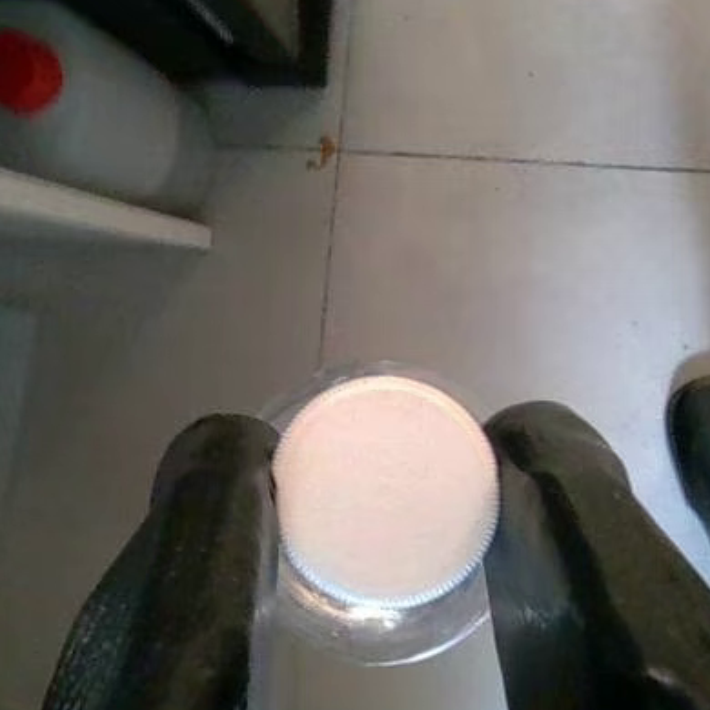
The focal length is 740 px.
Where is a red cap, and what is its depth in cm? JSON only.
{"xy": [13, 88], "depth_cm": 43.5}
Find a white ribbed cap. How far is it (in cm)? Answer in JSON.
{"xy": [385, 488], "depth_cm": 9.0}
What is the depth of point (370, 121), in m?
0.591
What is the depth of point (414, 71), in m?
0.582
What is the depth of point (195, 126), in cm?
57.1
